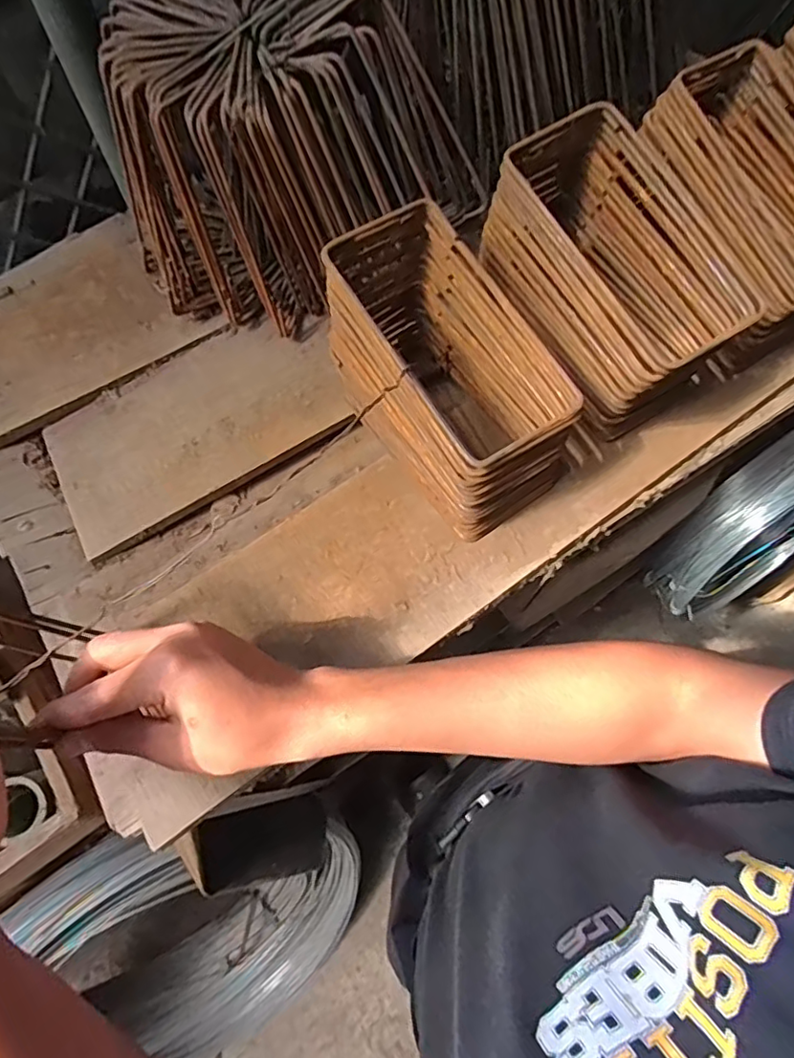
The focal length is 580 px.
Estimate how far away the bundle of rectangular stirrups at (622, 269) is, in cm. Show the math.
Endpoints: (519, 141), (693, 370)
Actual span ≈ 22.6 cm
Span in pixels = √((693 - 519)² + (370 - 141)²) = 288 px
Depth = focal length × actual span / span in pixels = 580 × 22.6 / 288 = 45.5 cm
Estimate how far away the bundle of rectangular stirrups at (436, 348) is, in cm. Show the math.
Endpoints: (336, 238), (537, 499)
Actual span ≈ 25.6 cm
Span in pixels = √((537 - 336)² + (499 - 238)²) = 329 px
Depth = focal length × actual span / span in pixels = 580 × 25.6 / 329 = 45.1 cm
